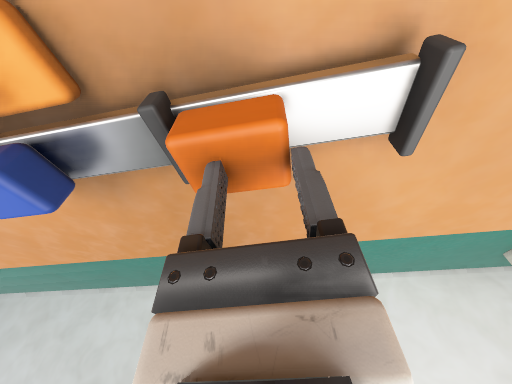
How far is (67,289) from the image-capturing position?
3.530 metres

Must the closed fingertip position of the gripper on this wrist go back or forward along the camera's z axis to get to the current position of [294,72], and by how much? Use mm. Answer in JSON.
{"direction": "forward", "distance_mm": 24}

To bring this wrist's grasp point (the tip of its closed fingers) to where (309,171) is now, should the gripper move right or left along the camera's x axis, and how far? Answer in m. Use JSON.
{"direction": "right", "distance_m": 0.027}

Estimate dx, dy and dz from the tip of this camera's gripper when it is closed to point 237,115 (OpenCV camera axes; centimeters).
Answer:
(-1.2, -2.8, -1.0)

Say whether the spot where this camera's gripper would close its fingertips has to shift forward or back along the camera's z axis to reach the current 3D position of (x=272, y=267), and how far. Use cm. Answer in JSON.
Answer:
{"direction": "back", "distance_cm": 6.4}

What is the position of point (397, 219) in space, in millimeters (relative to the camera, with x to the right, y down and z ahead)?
(216, 42, 305)

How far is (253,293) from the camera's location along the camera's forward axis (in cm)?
6.1

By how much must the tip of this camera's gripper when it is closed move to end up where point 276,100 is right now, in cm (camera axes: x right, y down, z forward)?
(1.2, -3.8, -0.6)

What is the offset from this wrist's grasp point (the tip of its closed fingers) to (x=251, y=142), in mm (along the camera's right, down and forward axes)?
(-4, -11, -14)

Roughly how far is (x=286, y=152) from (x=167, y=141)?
72 mm

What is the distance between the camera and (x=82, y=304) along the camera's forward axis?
3339 mm

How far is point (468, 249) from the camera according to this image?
2.246 metres

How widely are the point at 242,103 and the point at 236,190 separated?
0.194 feet

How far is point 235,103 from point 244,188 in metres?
0.058

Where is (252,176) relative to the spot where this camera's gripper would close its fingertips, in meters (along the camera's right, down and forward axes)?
(-0.003, 0.008, 0.007)

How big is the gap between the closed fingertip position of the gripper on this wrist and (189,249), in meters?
0.069

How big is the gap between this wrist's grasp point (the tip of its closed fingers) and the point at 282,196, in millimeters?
142

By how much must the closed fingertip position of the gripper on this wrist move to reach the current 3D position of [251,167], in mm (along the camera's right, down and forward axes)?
(-4, 2, 1)

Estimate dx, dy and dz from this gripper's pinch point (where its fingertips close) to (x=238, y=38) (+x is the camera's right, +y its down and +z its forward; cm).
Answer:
(-1.3, -8.7, 0.8)

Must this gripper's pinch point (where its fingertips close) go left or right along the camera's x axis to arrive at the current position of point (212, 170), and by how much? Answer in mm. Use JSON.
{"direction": "left", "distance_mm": 27}
